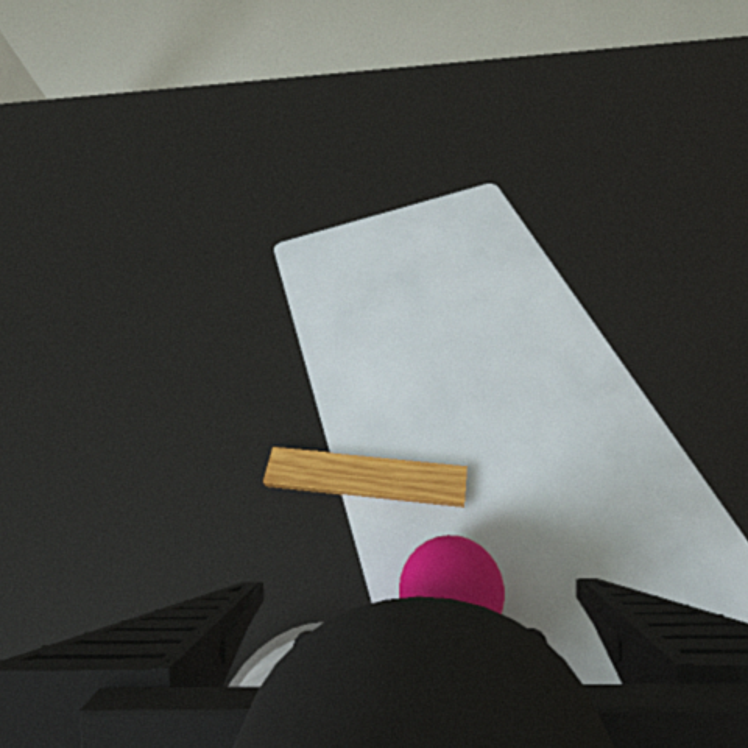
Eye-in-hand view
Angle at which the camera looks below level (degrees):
57
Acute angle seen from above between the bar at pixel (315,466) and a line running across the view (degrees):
9
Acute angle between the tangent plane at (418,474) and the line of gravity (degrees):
90
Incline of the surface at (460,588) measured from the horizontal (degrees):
10
